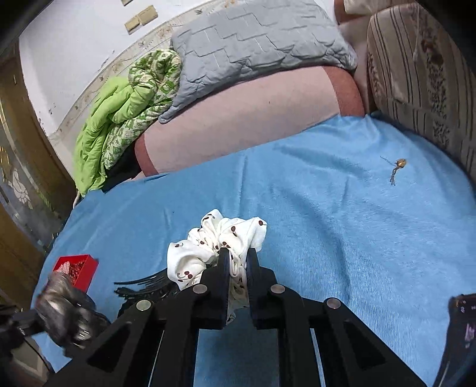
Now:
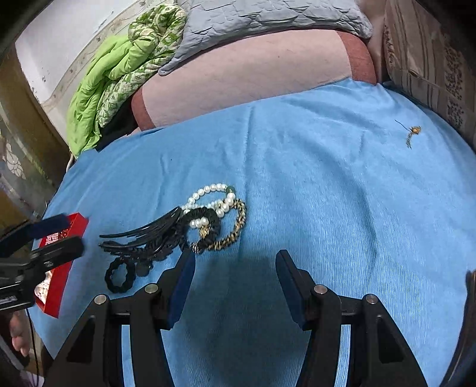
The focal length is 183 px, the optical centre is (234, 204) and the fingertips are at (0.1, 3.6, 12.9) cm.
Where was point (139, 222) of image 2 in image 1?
[147, 271]
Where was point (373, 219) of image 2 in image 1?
[348, 267]
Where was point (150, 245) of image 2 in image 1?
[158, 292]
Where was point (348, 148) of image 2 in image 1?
[332, 198]
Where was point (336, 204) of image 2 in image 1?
[316, 256]
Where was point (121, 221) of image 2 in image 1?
[131, 266]
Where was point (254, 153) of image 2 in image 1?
[247, 209]
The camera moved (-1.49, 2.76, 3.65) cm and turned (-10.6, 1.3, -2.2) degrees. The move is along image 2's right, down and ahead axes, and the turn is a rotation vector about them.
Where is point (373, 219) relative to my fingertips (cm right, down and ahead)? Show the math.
Same point in image 1: (348, 267)
Lens distortion: too large to triangulate
Estimated depth ≈ 13.9 cm
Right of the camera ≈ 13.3 cm
Down from the camera ≈ 1.4 cm
From the fingertips = (right, down, depth) - fingertips = (13.3, 1.4, 13.9) - (0.1, 3.6, 12.9) = (13.2, -2.2, 1.0) cm
Would closing now pinch that exact spot? no
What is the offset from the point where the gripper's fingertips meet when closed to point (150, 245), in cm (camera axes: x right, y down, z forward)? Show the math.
Same point in image 1: (158, 292)
Lens distortion: too large to triangulate
Estimated depth ≈ 19.9 cm
Right of the camera ≈ -10.1 cm
Down from the camera ≈ 4.9 cm
From the fingertips = (right, down, depth) - fingertips = (-10.1, 4.9, 19.9) - (0.1, 3.6, 12.9) = (-10.2, 1.3, 7.0) cm
Would closing now pinch that exact spot? no
